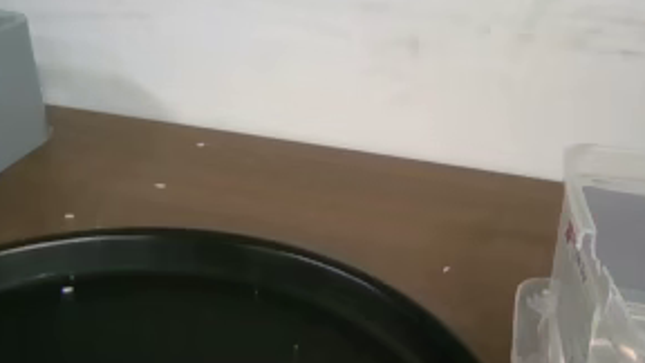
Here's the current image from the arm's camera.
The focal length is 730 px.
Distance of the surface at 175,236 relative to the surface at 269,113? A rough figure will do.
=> Roughly 22 centimeters in a straight line.
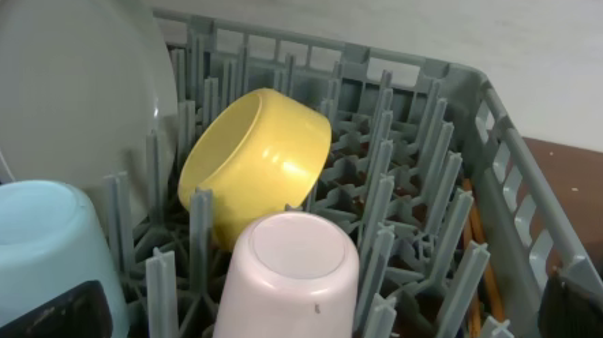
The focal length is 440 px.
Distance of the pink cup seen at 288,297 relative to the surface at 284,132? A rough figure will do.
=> Roughly 12 centimeters in a straight line.
